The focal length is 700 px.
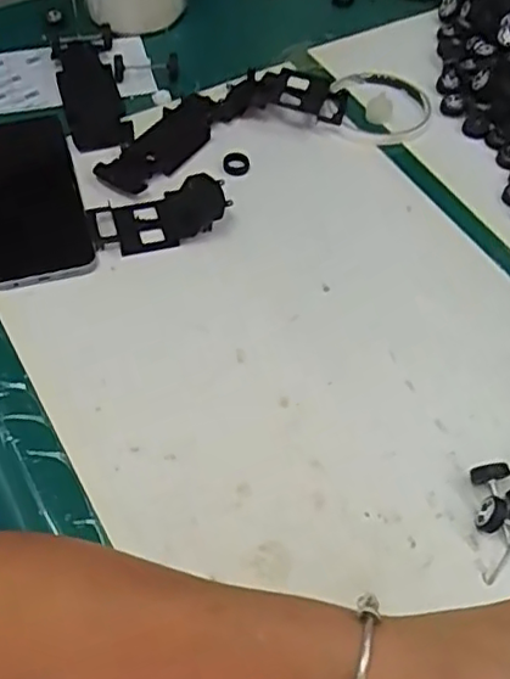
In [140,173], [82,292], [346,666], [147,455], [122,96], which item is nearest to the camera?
[346,666]

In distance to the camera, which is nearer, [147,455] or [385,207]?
[147,455]

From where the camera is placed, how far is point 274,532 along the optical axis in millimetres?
383

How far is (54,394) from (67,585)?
15.1 cm

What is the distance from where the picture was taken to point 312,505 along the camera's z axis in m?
0.392

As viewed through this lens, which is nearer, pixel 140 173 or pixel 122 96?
pixel 140 173

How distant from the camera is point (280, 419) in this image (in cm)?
42.5

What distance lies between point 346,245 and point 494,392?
0.144 metres

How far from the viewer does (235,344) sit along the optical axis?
0.449 m

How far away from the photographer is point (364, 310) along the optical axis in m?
0.479

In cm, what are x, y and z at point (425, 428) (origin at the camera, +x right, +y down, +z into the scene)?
(9.9, 5.4, 42.6)

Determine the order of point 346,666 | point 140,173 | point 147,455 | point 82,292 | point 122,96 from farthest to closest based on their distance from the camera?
point 122,96
point 140,173
point 82,292
point 147,455
point 346,666

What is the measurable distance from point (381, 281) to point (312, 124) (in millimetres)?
154

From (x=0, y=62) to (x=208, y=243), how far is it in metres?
0.277

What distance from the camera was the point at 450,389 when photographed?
0.444m

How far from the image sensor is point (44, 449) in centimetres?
39.6

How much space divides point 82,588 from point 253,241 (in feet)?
0.925

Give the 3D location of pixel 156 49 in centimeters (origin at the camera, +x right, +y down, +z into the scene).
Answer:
(-8.9, -25.5, 63.6)

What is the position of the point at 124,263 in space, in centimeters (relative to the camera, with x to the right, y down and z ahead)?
(-9.0, -5.2, 48.4)

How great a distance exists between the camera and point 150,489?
15.26 inches

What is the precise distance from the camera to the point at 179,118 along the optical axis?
568mm

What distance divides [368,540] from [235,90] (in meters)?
0.386

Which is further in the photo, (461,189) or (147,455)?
(461,189)
